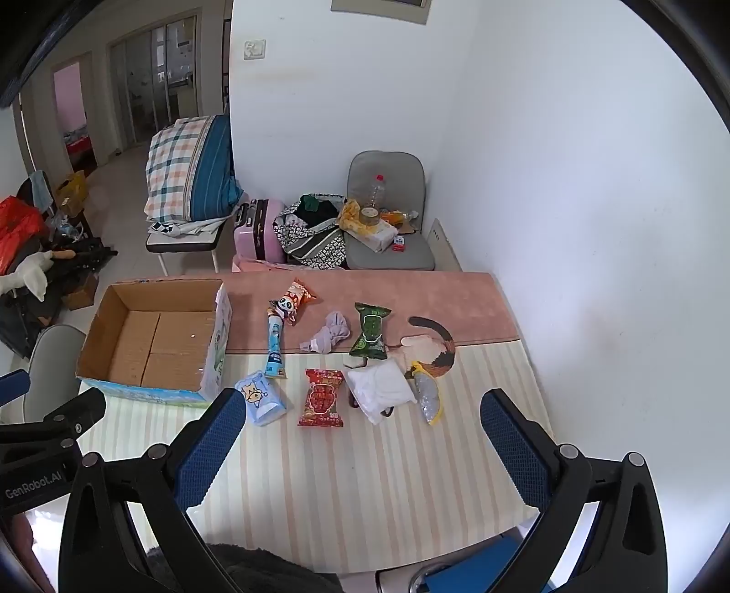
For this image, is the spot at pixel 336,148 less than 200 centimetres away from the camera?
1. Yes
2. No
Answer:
1.
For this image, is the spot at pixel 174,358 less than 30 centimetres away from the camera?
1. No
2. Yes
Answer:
1.
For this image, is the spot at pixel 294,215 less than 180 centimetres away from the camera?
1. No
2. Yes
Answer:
2.
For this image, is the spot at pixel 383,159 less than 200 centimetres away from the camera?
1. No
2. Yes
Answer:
2.
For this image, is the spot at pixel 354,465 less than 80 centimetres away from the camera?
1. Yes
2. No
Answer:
1.
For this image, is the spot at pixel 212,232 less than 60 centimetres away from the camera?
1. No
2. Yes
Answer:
1.
